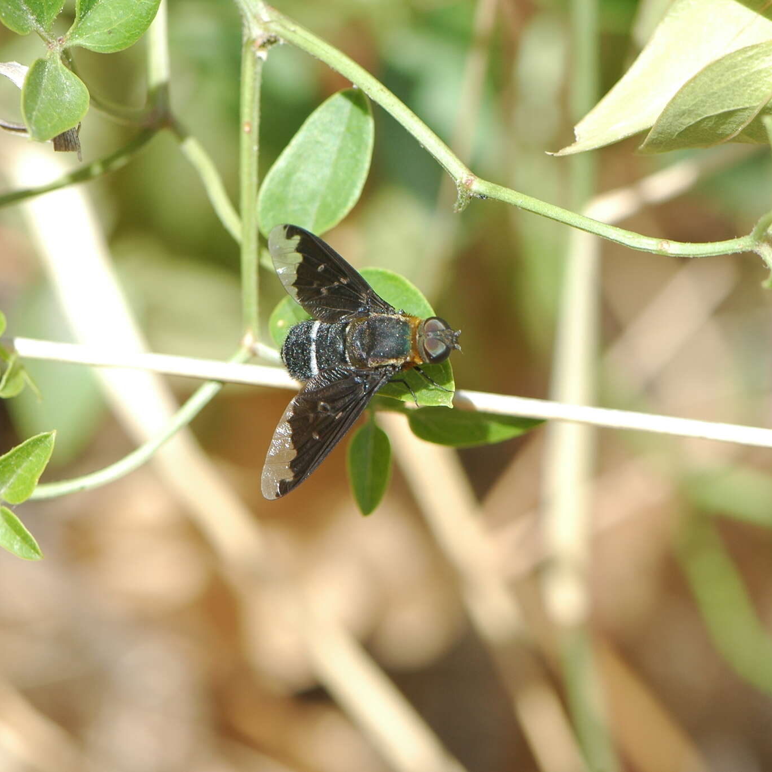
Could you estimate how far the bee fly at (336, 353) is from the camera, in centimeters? 11.3 cm
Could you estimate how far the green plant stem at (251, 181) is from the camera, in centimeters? 9.0 cm
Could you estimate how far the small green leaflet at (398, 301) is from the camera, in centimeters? 9.0 cm
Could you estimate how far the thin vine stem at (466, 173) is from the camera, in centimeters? 8.2 cm
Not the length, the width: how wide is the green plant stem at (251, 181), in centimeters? 0.1 cm
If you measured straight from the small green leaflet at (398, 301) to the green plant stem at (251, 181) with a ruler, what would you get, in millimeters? 13 mm
